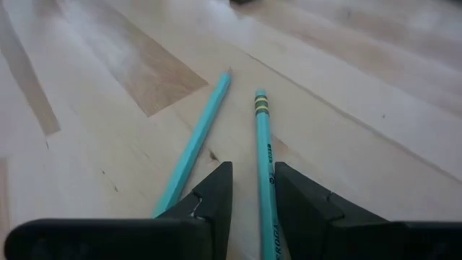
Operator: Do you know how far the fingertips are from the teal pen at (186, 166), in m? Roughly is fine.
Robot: 0.03 m
